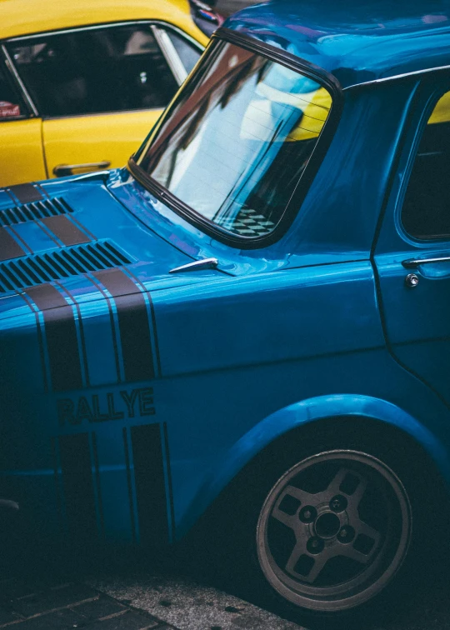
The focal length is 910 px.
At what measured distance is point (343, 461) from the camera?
307 centimetres

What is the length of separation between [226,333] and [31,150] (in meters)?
2.66

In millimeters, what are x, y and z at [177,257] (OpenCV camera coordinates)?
(-157, -194, 3051)

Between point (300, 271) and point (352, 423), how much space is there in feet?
1.76

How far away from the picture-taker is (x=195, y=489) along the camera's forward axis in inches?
115

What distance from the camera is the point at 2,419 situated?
276 centimetres

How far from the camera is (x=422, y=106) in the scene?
296 centimetres

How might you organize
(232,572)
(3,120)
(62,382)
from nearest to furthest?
(62,382), (232,572), (3,120)

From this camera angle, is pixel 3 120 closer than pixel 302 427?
No

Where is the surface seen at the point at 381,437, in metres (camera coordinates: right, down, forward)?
(0.52, 0.41, 3.06)

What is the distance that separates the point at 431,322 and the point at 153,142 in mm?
1496

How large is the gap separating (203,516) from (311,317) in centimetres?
79

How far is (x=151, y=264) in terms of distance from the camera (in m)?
3.00

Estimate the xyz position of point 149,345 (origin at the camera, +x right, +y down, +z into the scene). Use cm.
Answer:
(-23, 9, 277)

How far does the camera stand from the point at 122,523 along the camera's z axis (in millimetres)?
2910

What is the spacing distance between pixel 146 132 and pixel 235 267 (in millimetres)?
2374

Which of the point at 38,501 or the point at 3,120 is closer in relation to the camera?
the point at 38,501

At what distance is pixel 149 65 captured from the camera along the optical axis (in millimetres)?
5250

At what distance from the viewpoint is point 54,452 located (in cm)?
280

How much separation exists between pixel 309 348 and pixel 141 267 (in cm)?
60

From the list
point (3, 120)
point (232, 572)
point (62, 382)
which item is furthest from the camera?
point (3, 120)

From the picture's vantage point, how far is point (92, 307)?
274 centimetres

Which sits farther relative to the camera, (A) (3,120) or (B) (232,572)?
(A) (3,120)
